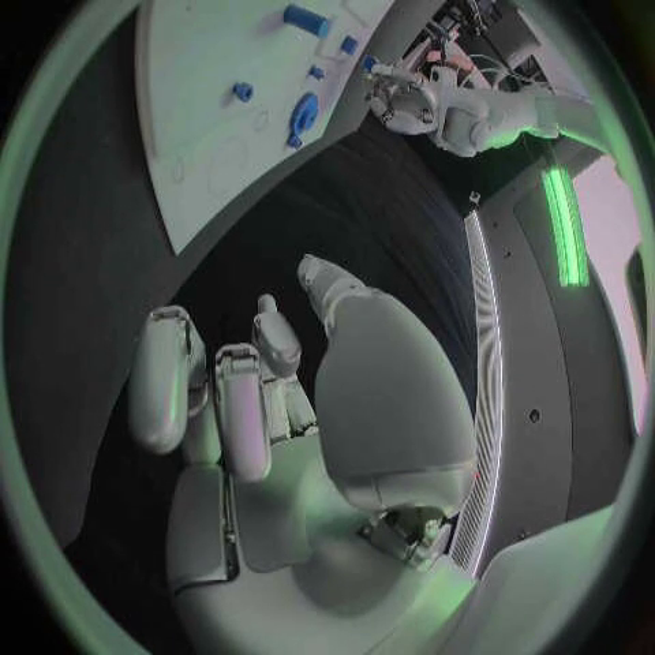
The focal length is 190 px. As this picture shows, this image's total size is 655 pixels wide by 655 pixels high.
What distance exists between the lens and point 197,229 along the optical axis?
18.5cm

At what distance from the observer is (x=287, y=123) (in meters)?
0.207

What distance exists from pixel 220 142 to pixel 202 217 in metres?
0.078

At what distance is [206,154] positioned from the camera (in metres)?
0.126

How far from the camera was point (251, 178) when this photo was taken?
229 mm

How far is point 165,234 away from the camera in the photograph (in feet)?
0.468

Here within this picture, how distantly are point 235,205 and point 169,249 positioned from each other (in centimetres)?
12.8

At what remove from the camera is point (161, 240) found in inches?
5.61

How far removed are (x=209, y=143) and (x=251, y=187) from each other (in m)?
0.153

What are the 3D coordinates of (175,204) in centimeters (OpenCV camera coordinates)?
(-14.0, -9.4, 12.8)

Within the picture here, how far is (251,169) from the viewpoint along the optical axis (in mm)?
216

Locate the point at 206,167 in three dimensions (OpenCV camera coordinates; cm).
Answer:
(-11.6, -12.9, 13.7)

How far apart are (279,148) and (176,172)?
190 mm

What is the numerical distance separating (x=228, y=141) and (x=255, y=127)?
0.044 metres

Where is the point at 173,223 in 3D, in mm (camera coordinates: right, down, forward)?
(-151, -85, 140)

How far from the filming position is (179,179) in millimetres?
115

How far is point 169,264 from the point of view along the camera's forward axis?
17.5cm
